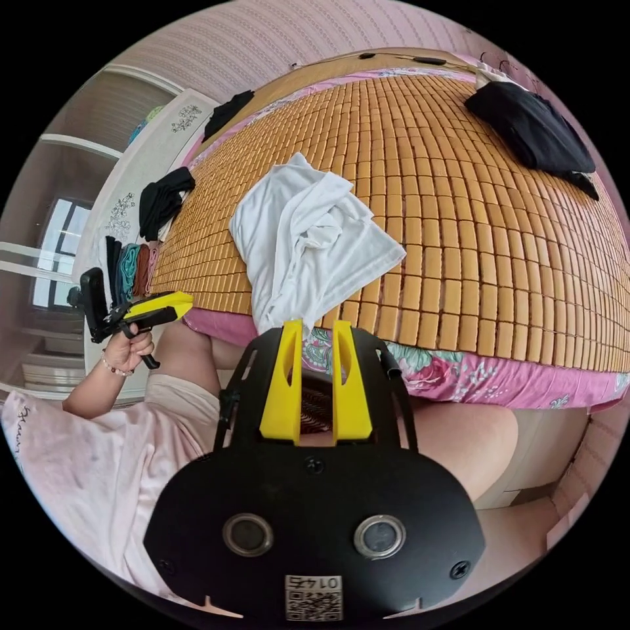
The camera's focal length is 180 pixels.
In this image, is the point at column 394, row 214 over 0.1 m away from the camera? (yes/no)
Yes
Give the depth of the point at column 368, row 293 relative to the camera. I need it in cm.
21.4 cm.
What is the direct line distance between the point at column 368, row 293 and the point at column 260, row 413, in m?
About 0.186 m, straight-line.
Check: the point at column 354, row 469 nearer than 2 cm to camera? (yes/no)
No
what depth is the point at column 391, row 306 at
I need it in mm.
It's about 200 mm away.
